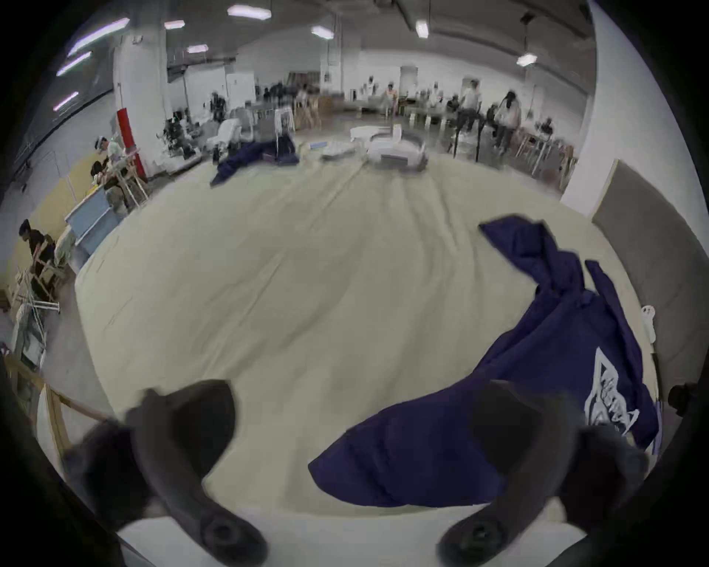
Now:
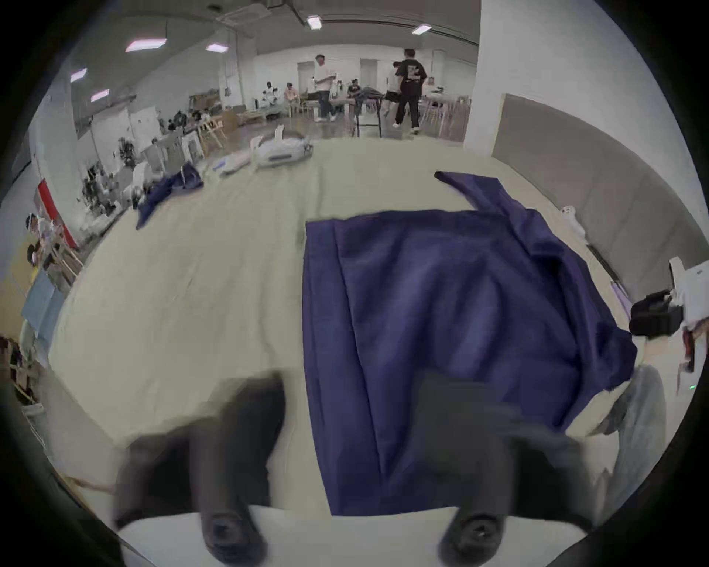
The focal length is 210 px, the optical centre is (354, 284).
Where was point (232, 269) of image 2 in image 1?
[329, 283]
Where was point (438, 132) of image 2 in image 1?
[531, 170]
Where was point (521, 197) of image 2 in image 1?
[615, 282]
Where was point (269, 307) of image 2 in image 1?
[374, 356]
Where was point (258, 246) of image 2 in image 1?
[368, 263]
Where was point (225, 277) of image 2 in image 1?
[319, 291]
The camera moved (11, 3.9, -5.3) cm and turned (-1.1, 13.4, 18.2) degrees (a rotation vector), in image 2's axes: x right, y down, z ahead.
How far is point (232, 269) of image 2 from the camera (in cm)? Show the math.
Same point in image 1: (329, 283)
Lens distortion: too large to triangulate
Depth by eye ≈ 31.1 cm
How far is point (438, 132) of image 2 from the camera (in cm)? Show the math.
Same point in image 1: (531, 170)
Lens distortion: too large to triangulate
Depth by eye ≈ 323.0 cm
